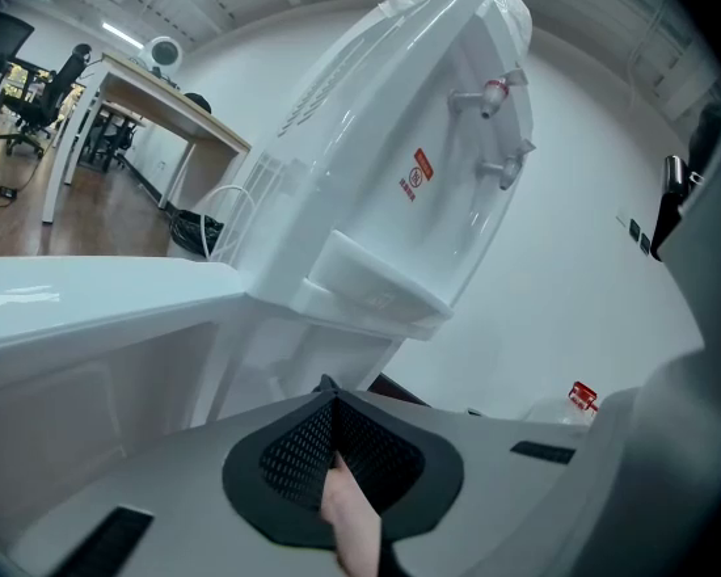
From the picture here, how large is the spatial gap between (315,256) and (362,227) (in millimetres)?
59

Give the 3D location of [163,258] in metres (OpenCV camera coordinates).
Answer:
(-0.113, -0.018, 0.082)

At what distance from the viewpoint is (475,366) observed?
709 millimetres

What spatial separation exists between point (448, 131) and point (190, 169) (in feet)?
5.86

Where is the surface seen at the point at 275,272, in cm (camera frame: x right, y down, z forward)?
(-4.9, -1.0, 10.9)

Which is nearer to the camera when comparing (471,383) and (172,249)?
(172,249)

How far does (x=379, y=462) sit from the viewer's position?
67 millimetres

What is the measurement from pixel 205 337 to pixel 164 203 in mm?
1887

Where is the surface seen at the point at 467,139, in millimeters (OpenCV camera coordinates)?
(125, -168, 182)

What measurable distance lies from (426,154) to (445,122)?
4.0cm

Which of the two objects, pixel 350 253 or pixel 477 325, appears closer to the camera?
pixel 350 253

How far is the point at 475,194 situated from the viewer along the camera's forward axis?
0.24m

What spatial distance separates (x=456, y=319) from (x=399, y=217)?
26.88 inches

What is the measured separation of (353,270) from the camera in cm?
12.5

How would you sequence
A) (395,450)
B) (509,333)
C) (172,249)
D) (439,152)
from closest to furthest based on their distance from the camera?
(395,450) < (439,152) < (172,249) < (509,333)

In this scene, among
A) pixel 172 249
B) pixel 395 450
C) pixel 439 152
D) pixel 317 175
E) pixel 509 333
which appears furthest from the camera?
pixel 509 333

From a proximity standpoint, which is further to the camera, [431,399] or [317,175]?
[431,399]

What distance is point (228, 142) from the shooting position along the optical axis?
2.690 ft

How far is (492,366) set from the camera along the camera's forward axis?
690 mm

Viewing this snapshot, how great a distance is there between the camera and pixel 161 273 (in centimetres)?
7.2

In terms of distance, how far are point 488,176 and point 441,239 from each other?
122mm

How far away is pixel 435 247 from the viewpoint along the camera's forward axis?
0.782ft

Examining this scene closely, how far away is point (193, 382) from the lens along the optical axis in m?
0.10
